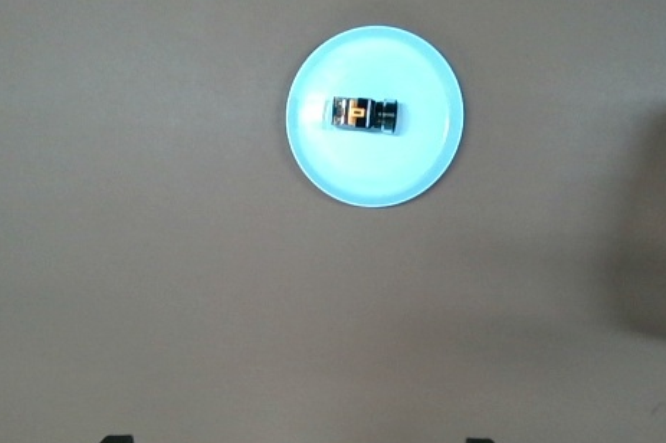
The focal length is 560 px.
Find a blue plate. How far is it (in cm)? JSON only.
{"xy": [364, 169], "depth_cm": 60.4}
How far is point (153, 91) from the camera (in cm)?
61.0
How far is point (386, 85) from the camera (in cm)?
58.7
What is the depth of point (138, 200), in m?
0.632
